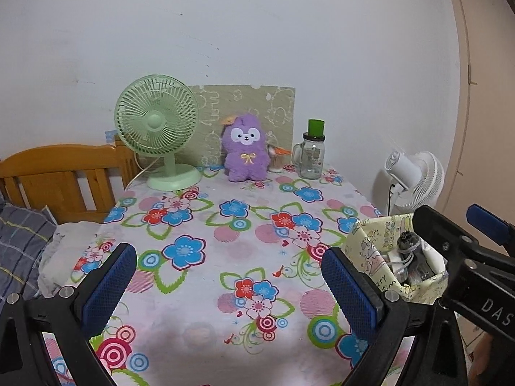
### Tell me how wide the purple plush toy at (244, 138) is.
In reality, the purple plush toy at (244, 138) is 13 centimetres wide.

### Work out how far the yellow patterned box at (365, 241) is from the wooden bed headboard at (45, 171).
The actual distance between the yellow patterned box at (365, 241) and the wooden bed headboard at (45, 171) is close to 109 centimetres.

